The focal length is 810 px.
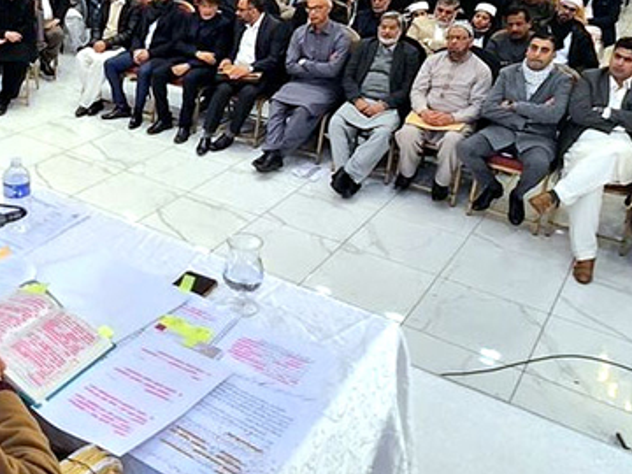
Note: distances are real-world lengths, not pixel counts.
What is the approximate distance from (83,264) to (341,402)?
30.5 inches

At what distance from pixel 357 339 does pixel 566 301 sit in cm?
255

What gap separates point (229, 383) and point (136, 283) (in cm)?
43

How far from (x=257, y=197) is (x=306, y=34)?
4.38 ft

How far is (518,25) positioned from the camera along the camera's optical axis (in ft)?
18.5

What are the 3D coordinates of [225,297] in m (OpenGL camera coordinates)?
(-0.23, -0.15, -2.04)

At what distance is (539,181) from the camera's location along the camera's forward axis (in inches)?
192

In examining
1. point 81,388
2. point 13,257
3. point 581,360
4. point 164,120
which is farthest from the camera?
point 164,120

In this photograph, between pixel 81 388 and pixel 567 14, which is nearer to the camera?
pixel 81 388

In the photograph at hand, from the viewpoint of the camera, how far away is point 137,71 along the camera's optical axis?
20.1ft

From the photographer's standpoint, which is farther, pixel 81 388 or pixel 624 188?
pixel 624 188

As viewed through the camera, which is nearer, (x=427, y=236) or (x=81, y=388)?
(x=81, y=388)

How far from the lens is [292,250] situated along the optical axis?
4.46m

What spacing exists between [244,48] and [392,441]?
4.52 m

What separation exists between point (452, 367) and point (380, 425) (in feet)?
5.60

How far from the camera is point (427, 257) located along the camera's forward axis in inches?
179

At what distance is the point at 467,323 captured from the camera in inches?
154

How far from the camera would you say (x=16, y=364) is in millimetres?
1638

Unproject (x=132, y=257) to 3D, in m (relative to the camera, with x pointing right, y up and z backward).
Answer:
(-0.50, -0.05, -2.16)

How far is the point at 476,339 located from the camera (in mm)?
3799

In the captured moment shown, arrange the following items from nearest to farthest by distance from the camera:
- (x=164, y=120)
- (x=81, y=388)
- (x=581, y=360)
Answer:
(x=81, y=388)
(x=581, y=360)
(x=164, y=120)

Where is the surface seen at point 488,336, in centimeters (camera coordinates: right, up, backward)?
(78, -45, -383)

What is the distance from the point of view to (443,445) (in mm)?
2894
